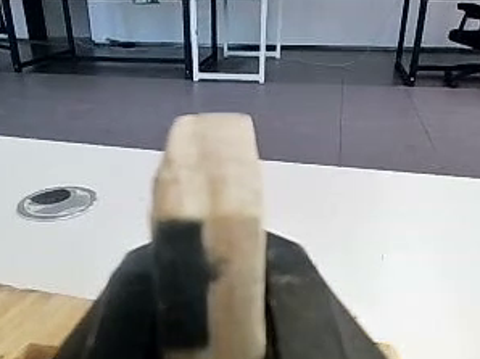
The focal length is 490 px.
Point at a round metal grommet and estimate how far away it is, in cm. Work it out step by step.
Location: (53, 203)
Edge pixels: (18, 203), (94, 203)
Apparent span = 94 − 18 = 76 px
Physical span ≈ 5.8 cm
Depth = focal length × physical span / apparent span = 490 × 5.8 / 76 = 37.4 cm
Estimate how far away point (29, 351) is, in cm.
18.7
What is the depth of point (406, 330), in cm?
24.1
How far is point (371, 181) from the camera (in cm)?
38.7
